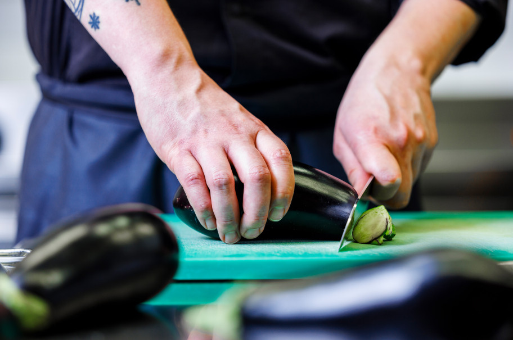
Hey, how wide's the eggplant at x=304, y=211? 7.0 centimeters
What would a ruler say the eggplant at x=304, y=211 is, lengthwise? 16.4 centimeters
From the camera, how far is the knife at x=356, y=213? 63.9 centimeters
